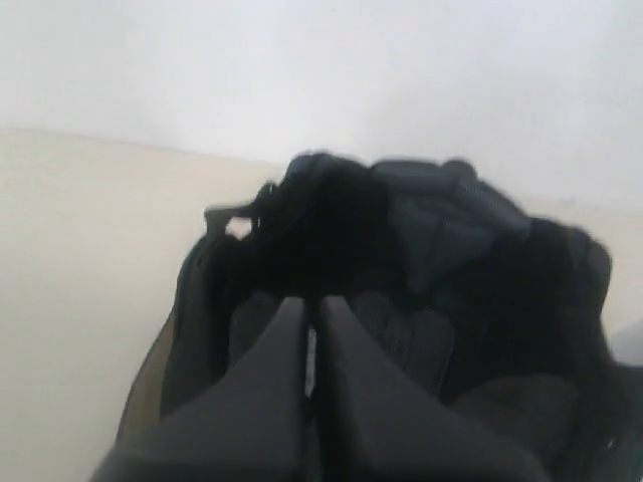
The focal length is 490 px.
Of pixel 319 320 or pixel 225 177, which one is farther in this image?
pixel 225 177

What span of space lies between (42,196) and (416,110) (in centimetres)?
45.5

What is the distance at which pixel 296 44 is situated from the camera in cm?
59.4

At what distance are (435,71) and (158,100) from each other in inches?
13.89

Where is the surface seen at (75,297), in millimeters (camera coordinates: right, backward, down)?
(-209, -429, 68)

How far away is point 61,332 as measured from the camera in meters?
0.393

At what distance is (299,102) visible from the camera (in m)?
0.634

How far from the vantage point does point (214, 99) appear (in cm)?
63.7

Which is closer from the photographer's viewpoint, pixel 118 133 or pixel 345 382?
pixel 345 382

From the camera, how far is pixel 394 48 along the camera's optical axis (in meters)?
0.593

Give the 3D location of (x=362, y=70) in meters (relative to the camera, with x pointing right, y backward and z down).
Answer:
(0.052, -0.609, -0.182)

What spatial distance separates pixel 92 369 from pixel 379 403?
356 mm

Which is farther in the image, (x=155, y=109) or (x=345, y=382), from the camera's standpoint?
(x=155, y=109)

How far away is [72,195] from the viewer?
0.570 m

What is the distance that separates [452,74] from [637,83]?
0.736ft

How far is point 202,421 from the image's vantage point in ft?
0.206

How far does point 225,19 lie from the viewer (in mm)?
583

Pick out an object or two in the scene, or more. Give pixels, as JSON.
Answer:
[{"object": "helmet", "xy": [452, 260]}]
